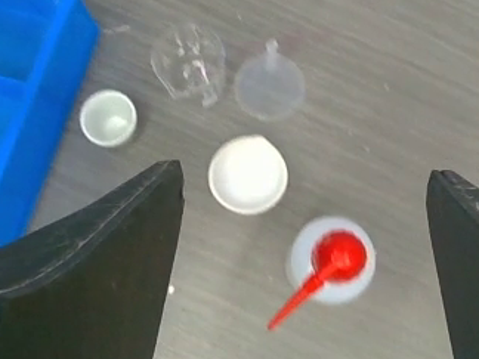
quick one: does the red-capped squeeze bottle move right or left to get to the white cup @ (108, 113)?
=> Left.
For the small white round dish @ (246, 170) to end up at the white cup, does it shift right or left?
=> Left.
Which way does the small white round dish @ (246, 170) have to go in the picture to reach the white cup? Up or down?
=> Up.
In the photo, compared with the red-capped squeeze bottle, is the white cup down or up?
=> Up.
